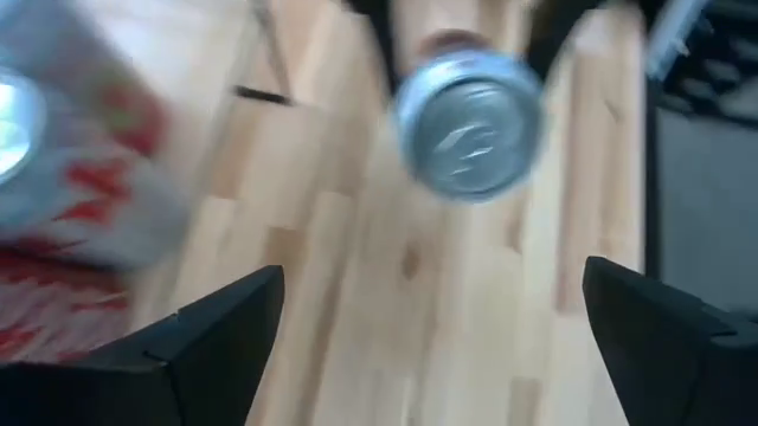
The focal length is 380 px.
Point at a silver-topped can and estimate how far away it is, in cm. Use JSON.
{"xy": [467, 101], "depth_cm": 14.0}
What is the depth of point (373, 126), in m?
0.439
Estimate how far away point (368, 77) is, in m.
0.455
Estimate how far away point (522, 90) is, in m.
0.140
